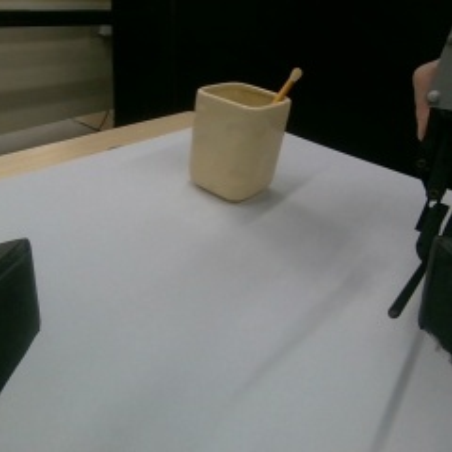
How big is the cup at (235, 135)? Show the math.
Actual size ≈ 13.6 cm
Opposite edges: (222, 197), (247, 85)
Apparent size = sqrt((247 - 222)^2 + (197 - 85)^2) = 115 px
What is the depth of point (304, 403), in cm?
25.3
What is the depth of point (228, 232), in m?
0.408
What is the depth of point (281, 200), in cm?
47.7
